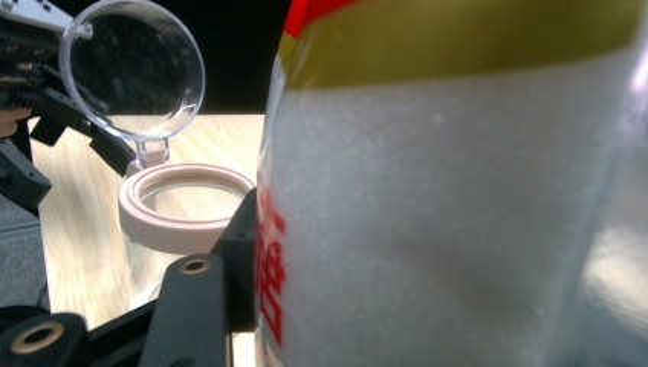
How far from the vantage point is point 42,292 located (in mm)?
886

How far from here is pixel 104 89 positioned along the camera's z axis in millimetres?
196

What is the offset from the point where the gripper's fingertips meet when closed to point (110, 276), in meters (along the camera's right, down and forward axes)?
(-0.162, 0.060, 0.125)

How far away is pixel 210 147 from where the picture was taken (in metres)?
0.471

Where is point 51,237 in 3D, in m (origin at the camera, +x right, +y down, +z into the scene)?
(-0.213, 0.043, 0.258)

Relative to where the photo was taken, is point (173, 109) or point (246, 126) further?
point (246, 126)

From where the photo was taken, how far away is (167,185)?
0.200 meters

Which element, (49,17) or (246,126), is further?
(246,126)

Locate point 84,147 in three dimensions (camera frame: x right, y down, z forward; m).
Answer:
(-0.285, -0.043, 0.394)

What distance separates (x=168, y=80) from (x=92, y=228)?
0.153 metres

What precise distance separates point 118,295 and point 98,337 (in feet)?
0.622

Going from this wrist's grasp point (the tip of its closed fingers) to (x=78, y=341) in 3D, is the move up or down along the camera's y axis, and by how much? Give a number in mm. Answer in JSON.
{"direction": "down", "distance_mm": 22}

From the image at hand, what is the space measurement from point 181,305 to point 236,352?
0.163 meters

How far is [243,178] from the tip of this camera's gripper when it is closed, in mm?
119

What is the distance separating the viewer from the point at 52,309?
206 millimetres

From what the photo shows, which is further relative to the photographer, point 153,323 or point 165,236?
point 165,236

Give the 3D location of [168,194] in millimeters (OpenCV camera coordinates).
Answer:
(-93, 7, 198)

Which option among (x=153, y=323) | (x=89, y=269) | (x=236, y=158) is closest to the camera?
(x=153, y=323)

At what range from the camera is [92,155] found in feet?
1.250

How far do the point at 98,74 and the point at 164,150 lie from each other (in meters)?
0.056

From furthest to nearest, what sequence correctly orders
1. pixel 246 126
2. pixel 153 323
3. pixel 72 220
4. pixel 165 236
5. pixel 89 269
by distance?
pixel 246 126, pixel 72 220, pixel 89 269, pixel 165 236, pixel 153 323

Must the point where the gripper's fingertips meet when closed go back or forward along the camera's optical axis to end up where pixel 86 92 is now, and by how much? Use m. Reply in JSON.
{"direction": "forward", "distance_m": 0.076}

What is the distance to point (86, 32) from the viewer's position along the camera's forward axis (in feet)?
0.594

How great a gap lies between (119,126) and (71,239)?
0.131 m

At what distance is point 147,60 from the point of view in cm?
20.9

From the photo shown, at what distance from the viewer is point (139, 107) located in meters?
0.207

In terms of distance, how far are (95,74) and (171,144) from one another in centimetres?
27.3
